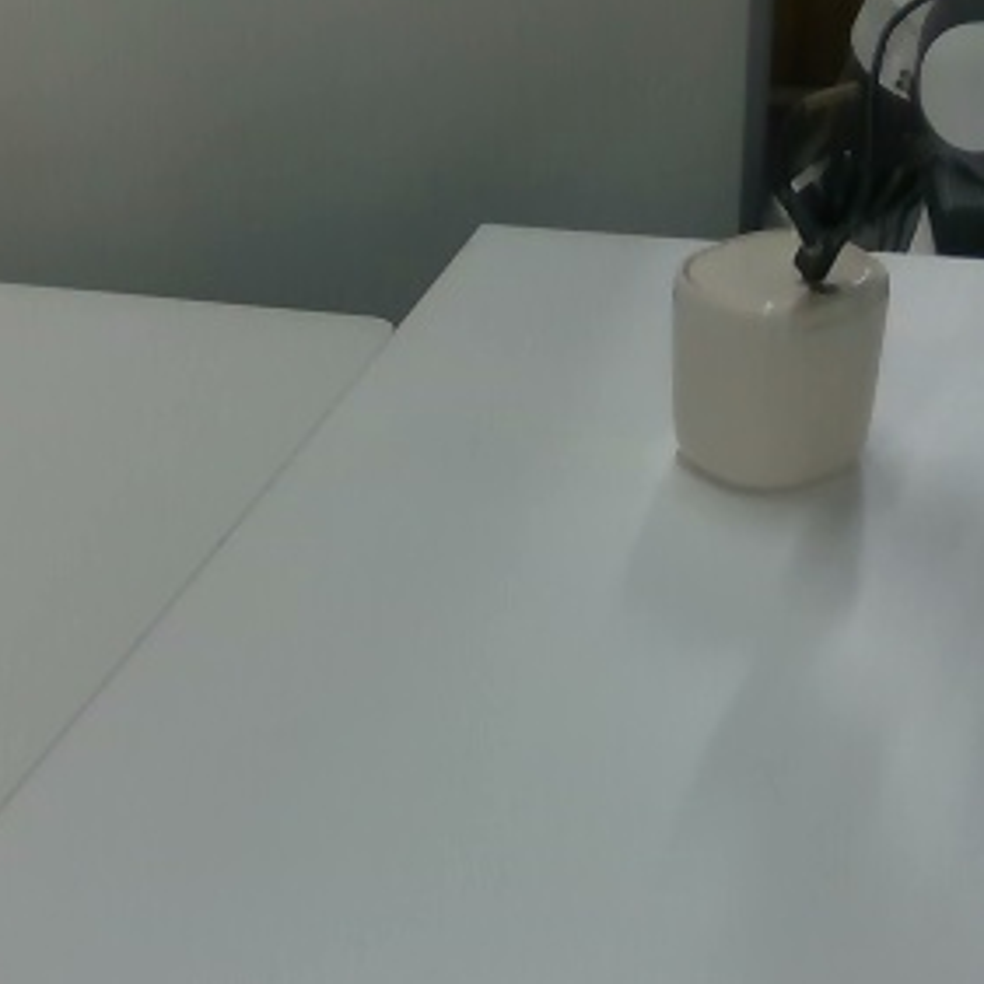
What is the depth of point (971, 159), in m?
1.137
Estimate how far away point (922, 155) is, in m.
1.302
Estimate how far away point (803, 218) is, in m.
1.348
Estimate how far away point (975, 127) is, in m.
1.114
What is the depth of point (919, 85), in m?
1.132
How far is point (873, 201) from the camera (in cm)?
136.5
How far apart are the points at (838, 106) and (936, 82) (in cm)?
19.1
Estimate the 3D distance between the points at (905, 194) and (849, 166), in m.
0.081
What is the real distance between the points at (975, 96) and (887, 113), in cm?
17.7
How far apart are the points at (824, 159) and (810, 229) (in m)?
0.049
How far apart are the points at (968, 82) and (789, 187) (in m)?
0.239
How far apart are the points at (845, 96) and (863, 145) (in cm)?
3.1
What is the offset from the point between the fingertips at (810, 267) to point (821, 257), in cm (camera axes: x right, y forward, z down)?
0.2, -2.4, -0.1
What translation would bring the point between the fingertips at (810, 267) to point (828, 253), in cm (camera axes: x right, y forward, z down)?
0.5, -3.0, -0.2
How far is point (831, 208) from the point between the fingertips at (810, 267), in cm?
6.9
